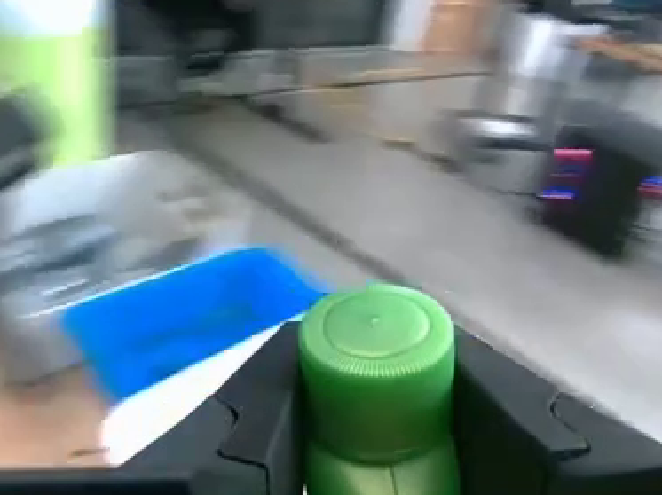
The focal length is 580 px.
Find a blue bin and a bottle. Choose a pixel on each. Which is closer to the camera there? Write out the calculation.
Blue bin: pixel (160, 323), depth: about 39.9 cm
Bottle: pixel (377, 330), depth: about 8.1 cm
Comparison: 8.1 < 39.9
Closer: bottle
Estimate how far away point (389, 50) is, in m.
5.123
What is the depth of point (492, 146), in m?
3.313
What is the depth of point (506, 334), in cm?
197.6
